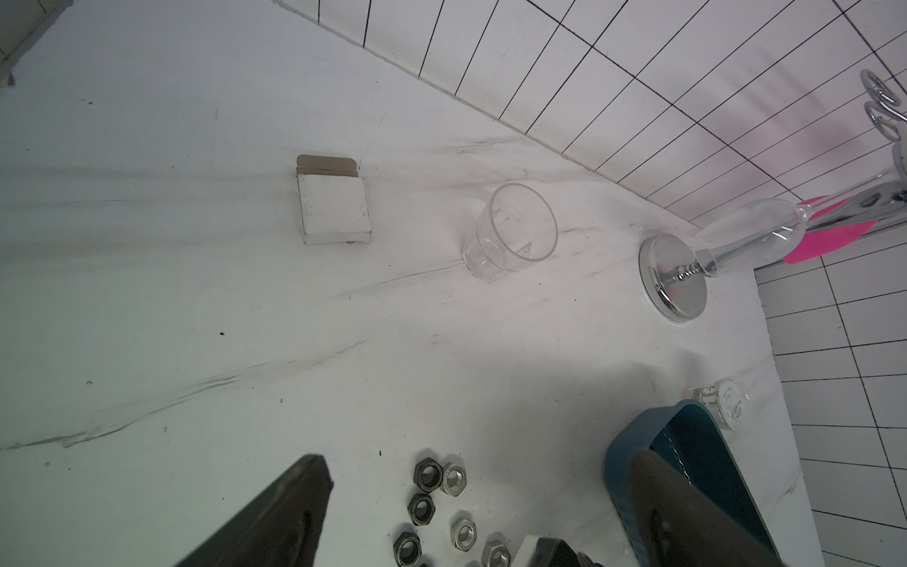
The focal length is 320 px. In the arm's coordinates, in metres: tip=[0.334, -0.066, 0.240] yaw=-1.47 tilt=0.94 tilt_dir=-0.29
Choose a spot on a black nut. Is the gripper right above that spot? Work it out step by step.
Black nut: at (420, 506)
Spot straight below the gripper: (347, 433)
Gap right in the image: about 0.070 m
Gap up in the image: about -0.058 m
Image right, in the arm's axes = (cos(yaw), sin(yaw)) = (cos(-1.47), sin(-1.47)) = (0.101, -0.995)
Image up, in the arm's axes = (-sin(yaw), cos(yaw)) = (0.995, 0.101)
Move = gap right * image right + gap up * image up = 0.070 * (0.101, -0.995) + (-0.058) * (0.995, 0.101) = (-0.051, -0.076) m
Target = tip + move = (0.334, -0.066) + (-0.051, -0.076) = (0.283, -0.142) m
Distance to move = sqrt((-0.051)^2 + (-0.076)^2) = 0.092 m
Lined up (within 0.02 m)? 0.092 >= 0.02, so no
